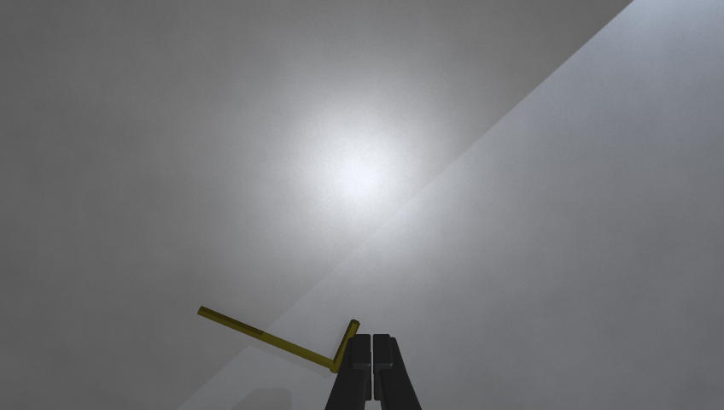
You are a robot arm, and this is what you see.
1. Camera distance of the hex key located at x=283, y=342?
About 17.1 centimeters from the camera.
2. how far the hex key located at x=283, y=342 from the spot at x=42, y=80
~14.9 centimeters
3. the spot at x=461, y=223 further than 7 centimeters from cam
Yes
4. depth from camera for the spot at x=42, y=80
That's 16.2 centimeters.
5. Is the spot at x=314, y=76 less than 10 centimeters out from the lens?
No
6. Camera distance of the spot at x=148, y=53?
Roughly 15.8 centimeters.
